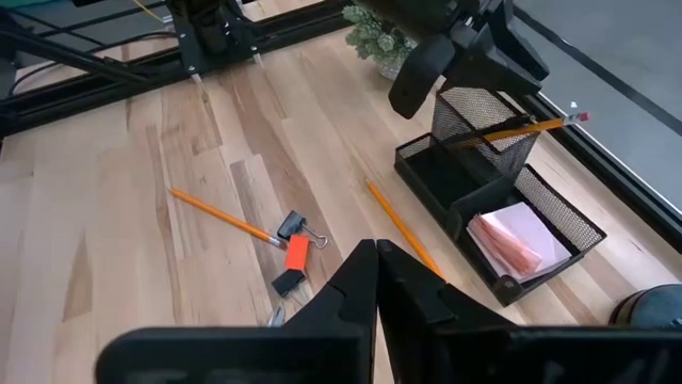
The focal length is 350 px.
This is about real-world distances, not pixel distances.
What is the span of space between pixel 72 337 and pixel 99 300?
4.0 centimetres

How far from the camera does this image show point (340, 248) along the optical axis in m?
0.39

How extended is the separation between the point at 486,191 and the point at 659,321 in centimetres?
17.9

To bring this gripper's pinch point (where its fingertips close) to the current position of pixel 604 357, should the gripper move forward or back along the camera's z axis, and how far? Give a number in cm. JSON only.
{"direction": "back", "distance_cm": 7.4}

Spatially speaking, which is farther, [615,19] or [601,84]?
[615,19]

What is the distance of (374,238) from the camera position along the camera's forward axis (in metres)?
0.39

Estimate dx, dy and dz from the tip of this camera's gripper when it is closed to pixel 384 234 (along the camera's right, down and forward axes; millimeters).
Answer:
(30, 29, 284)

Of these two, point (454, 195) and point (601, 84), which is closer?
point (454, 195)

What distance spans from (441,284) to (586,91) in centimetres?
200.2

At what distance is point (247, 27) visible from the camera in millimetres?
583

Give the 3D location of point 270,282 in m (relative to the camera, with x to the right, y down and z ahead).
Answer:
(-0.084, 0.096, 0.371)

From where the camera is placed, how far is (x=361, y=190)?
0.43 metres

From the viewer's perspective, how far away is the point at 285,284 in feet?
1.18

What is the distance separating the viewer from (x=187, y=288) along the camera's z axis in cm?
37.3

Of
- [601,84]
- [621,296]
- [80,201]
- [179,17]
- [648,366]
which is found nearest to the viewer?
[648,366]

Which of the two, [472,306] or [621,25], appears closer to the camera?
[472,306]

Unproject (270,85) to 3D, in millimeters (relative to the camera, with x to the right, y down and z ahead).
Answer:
(-124, -170, 551)

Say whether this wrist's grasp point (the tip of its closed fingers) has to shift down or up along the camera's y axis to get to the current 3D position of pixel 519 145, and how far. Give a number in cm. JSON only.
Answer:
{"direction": "up", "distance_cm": 6.4}

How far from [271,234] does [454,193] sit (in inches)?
8.62

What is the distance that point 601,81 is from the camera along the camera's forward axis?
167.8cm

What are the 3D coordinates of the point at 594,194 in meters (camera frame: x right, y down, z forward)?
(0.287, 0.003, 0.400)

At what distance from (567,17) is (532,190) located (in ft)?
7.16

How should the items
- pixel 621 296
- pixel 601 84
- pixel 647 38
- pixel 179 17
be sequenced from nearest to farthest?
pixel 621 296 < pixel 179 17 < pixel 601 84 < pixel 647 38

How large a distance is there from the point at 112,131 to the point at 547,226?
60.6cm

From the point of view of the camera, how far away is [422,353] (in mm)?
63

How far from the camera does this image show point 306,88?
1.774 ft

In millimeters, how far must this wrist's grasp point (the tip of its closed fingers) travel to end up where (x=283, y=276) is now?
275
